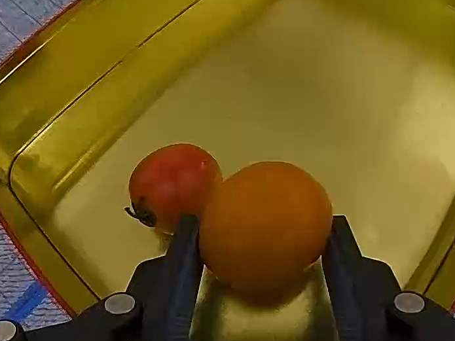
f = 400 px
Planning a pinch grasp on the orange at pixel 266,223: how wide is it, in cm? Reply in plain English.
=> The orange at pixel 266,223 has a width of 3.4 centimetres.
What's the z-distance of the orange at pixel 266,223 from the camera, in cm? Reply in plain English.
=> The orange at pixel 266,223 appears at a camera distance of 9.9 centimetres.
